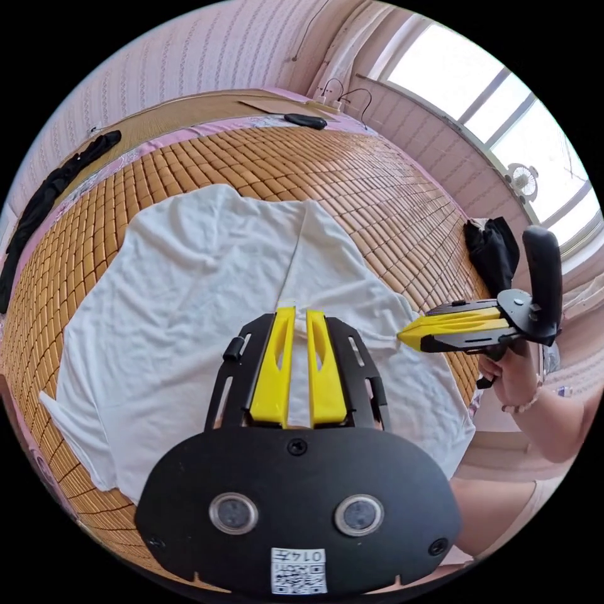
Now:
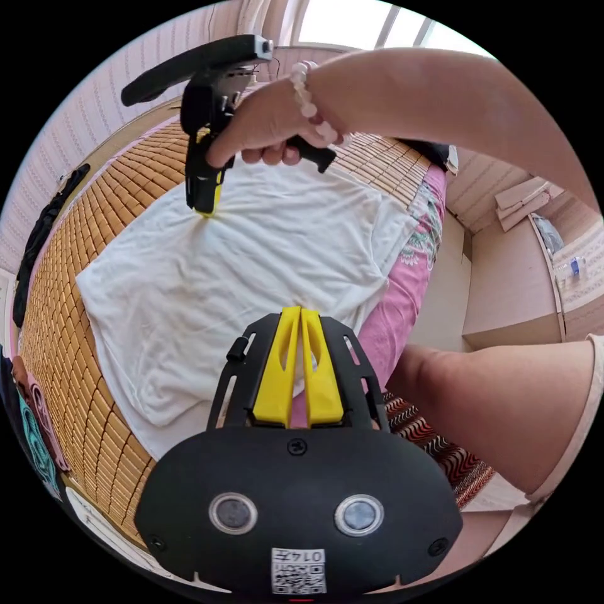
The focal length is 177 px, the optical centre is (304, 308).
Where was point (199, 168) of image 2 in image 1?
moved
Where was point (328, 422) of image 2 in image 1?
on the gripper
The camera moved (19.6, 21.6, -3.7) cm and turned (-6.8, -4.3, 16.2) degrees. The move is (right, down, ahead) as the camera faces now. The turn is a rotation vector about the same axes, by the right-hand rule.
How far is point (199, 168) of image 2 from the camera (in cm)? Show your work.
In image 1: it moved, so can't triangulate
Depth ≈ 10.8 cm
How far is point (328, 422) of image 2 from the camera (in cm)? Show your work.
In image 1: it moves with the camera, so can't triangulate
Depth ≈ 6.0 cm
